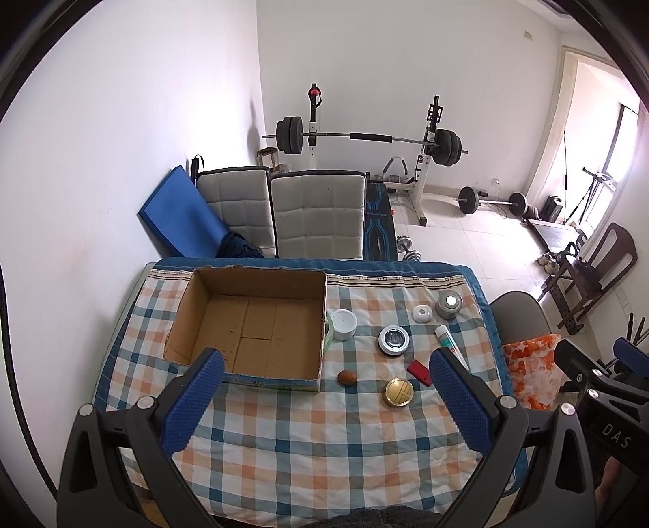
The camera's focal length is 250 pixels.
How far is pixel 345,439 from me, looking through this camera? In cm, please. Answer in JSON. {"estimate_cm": 41.8}
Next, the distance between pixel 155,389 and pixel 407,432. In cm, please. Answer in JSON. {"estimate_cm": 58.4}
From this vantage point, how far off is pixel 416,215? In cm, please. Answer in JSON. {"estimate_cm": 212.2}
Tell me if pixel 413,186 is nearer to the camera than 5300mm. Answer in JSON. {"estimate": true}
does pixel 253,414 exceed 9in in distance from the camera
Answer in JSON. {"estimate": true}
